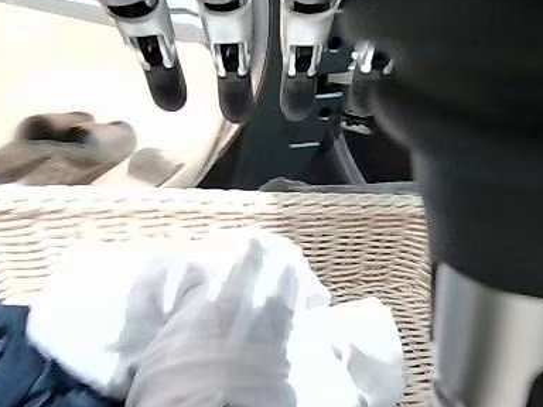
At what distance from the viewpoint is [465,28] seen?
5.2 centimetres

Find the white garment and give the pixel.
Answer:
(234, 378)

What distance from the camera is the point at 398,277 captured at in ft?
1.135

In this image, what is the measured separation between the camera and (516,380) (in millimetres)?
66

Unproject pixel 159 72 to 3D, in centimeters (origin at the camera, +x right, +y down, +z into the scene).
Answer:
(-4.0, -4.6, 15.9)

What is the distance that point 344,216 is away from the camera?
31.8cm

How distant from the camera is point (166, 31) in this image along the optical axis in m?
0.147

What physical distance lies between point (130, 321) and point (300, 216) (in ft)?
0.486

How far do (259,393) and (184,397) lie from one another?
27 millimetres

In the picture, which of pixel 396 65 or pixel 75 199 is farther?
pixel 75 199

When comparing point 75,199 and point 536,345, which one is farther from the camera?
point 75,199

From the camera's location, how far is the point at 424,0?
5.4 centimetres

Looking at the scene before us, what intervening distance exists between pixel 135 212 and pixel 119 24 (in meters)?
0.153

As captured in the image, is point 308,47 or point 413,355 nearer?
point 308,47

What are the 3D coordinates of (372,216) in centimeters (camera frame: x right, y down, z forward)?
(7.3, 1.0, 32.5)

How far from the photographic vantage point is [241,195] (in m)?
0.297

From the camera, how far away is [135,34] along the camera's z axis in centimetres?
14.0

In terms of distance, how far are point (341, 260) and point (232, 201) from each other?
95mm
